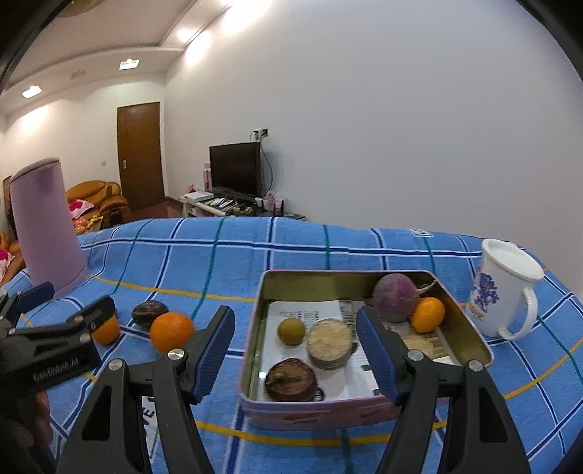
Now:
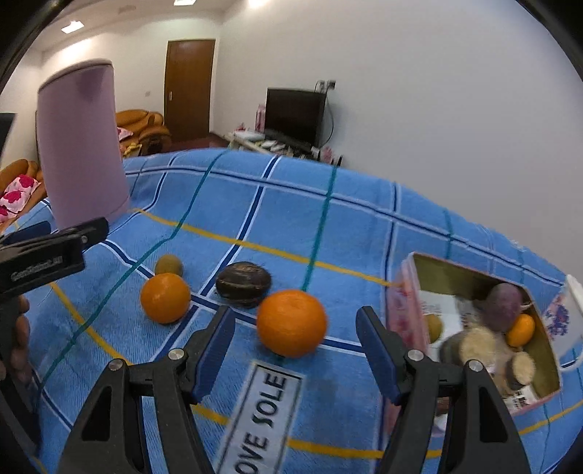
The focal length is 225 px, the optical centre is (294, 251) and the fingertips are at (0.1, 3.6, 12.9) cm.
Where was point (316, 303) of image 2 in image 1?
[185, 318]
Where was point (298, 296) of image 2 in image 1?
[173, 314]
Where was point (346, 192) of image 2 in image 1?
[229, 236]
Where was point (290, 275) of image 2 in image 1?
[186, 307]
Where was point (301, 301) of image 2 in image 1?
[173, 316]
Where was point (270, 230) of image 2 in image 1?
[176, 276]
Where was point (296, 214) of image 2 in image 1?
[193, 261]
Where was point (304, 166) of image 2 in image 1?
[199, 223]
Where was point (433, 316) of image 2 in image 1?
[292, 320]
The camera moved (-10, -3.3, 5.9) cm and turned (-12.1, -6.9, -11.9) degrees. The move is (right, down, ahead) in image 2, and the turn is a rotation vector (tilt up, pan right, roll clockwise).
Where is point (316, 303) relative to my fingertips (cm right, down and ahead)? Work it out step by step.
Same point in image 1: (185, 318)
Lens distortion: too large to triangulate
Depth: about 14.3 cm
Right of the camera = (x - centre x) * depth / focal length = (316 - 294) * 14.3 / 225 = 1.4 cm
Down from the camera = (y - centre y) * depth / focal length = (303 - 251) * 14.3 / 225 = 3.3 cm
Offset = (right, down, depth) - fingertips = (1.4, 3.3, 14.3) - (0.1, 3.6, 12.9) = (1.3, -0.3, 1.4) cm
Would the fingertips close on that exact spot? maybe
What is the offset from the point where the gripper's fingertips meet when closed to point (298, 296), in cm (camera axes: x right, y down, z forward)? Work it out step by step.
Same point in image 1: (173, 314)
Lens distortion: too large to triangulate
Depth: about 14.3 cm
Right of the camera = (x - centre x) * depth / focal length = (298 - 294) * 14.3 / 225 = 0.3 cm
Down from the camera = (y - centre y) * depth / focal length = (296 - 251) * 14.3 / 225 = 2.9 cm
Offset = (right, down, depth) - fingertips = (0.3, 2.9, 14.3) - (0.1, 3.6, 12.9) = (0.2, -0.7, 1.4) cm
Would the fingertips close on that exact spot? no
